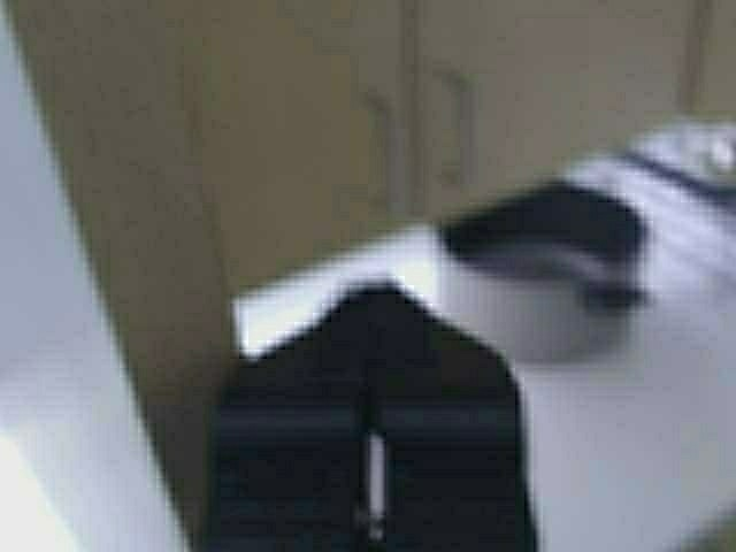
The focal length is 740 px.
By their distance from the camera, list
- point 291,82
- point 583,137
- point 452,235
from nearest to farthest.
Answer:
point 291,82
point 583,137
point 452,235

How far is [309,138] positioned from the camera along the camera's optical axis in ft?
2.012

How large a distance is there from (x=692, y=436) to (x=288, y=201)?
60.8 cm

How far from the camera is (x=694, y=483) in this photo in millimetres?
861

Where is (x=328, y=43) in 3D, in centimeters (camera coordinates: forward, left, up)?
(58.7, 5.5, 17.3)

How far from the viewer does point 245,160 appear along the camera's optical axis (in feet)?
1.926

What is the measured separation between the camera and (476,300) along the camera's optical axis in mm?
1000

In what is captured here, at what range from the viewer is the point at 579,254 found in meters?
1.227

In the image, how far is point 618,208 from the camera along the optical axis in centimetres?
114.9

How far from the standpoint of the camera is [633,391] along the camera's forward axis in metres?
0.984

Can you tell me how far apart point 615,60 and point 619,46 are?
0.57 inches

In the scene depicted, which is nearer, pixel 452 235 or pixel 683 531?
pixel 683 531

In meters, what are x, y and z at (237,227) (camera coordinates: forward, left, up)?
(0.597, 0.128, 0.027)

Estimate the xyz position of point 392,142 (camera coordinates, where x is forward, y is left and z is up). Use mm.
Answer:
(658, 4, 105)

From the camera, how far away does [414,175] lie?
695mm

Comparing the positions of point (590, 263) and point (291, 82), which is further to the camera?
point (590, 263)

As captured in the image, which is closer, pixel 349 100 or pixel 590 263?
pixel 349 100

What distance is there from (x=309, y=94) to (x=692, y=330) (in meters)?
0.731

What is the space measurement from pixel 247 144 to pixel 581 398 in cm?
60.0

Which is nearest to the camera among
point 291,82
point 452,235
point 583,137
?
point 291,82

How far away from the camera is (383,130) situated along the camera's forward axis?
2.132 ft

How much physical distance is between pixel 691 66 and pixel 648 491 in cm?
49.4

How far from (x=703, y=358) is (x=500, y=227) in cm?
38.5
